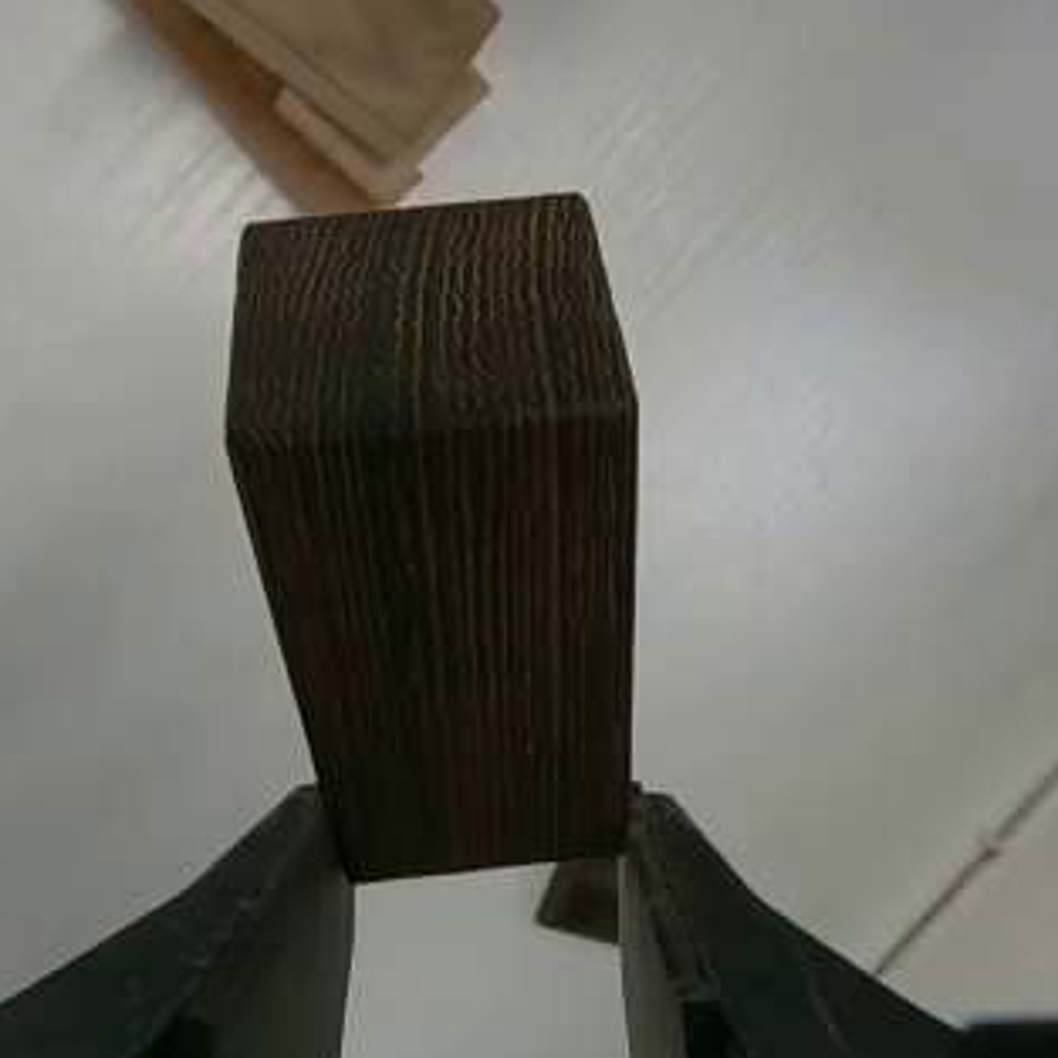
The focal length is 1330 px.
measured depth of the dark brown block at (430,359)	0.097 meters.
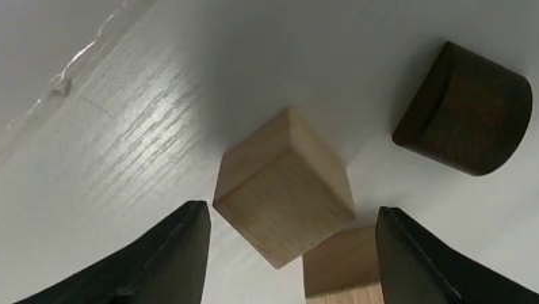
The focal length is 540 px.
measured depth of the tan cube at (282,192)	0.141 meters.
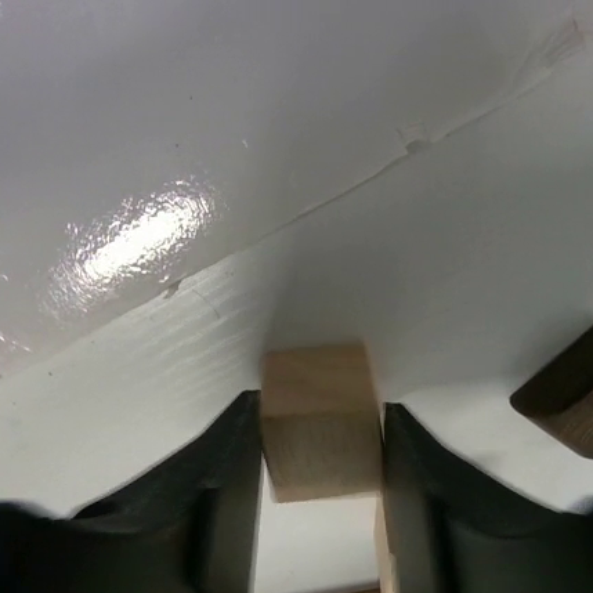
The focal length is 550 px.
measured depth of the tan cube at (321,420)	0.128 meters.
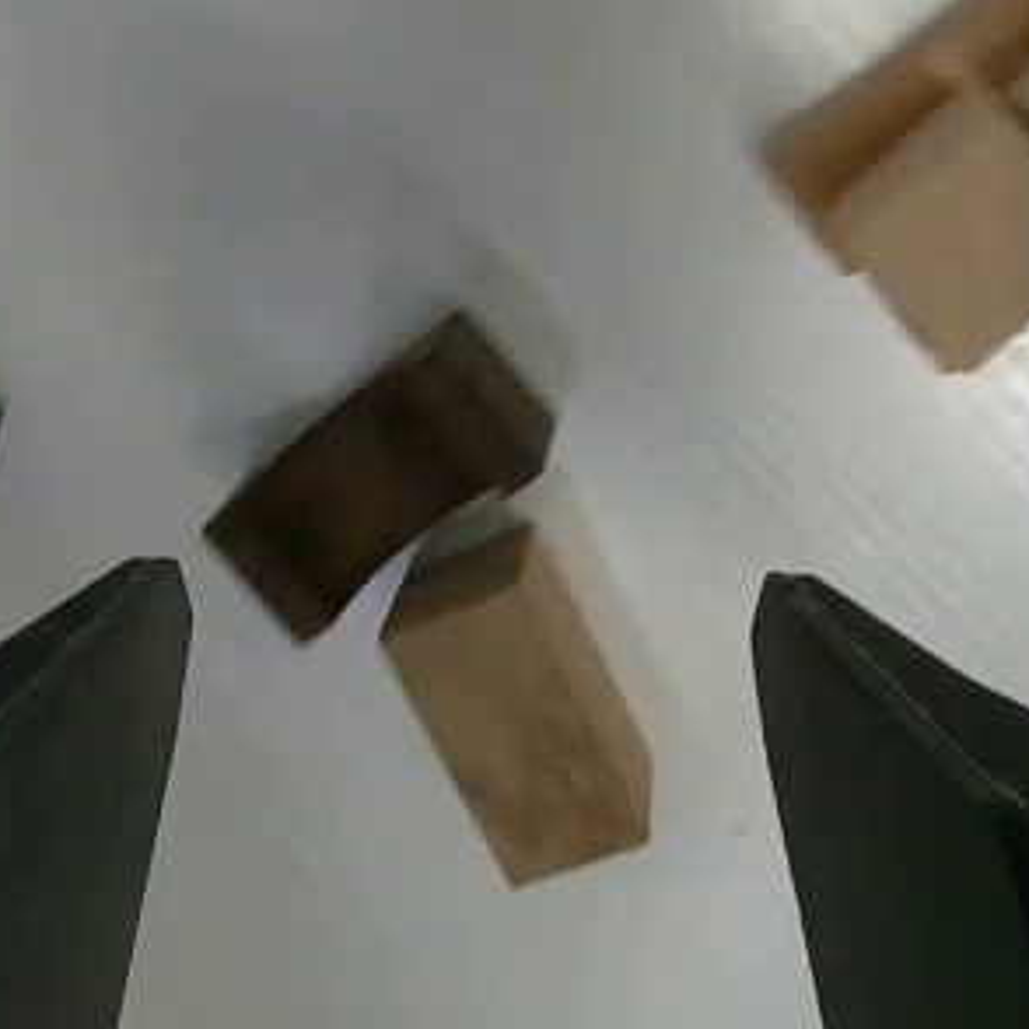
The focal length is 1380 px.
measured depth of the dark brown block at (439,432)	0.247 meters.
